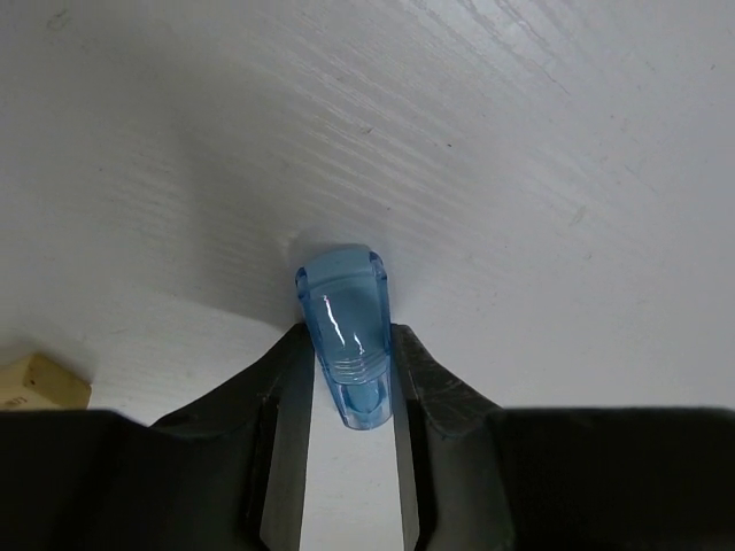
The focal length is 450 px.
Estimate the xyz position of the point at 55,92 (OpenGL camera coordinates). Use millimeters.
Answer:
(-61, 37, -86)

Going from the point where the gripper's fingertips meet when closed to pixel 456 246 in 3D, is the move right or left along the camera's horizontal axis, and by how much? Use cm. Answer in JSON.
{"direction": "right", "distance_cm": 3.1}

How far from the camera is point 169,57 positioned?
87 mm

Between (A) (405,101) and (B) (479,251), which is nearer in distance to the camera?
(A) (405,101)

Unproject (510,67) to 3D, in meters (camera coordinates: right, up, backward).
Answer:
(0.032, 0.050, -0.103)

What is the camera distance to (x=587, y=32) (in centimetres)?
10.2

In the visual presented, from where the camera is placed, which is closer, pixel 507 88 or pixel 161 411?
pixel 507 88

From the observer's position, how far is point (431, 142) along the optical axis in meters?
0.111

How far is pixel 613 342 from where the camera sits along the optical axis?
0.622 feet

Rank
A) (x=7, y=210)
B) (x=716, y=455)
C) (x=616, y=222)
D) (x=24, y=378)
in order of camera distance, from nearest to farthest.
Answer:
(x=716, y=455), (x=7, y=210), (x=24, y=378), (x=616, y=222)

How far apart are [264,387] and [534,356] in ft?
0.419

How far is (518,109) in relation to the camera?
0.111 metres

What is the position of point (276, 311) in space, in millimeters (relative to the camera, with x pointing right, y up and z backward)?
(-28, -9, -135)

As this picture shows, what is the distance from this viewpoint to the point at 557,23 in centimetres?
9.9

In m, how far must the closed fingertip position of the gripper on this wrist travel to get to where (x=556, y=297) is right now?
0.074

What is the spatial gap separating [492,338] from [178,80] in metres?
0.130

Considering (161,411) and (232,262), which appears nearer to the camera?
(232,262)

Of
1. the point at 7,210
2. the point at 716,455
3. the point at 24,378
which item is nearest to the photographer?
the point at 716,455

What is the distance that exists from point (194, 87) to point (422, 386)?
7.6 centimetres

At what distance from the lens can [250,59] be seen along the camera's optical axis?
9.0 cm

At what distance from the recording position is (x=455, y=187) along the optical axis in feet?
0.398

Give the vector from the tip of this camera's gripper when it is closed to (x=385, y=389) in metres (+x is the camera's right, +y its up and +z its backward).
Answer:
(0.011, -0.021, -0.008)

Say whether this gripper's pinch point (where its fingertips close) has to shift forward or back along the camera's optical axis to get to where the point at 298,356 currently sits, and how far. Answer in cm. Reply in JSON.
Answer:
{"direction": "back", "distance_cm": 3.6}

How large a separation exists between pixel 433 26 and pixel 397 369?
2.98 inches

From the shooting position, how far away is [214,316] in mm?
131

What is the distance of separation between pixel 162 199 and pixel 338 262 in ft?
0.153
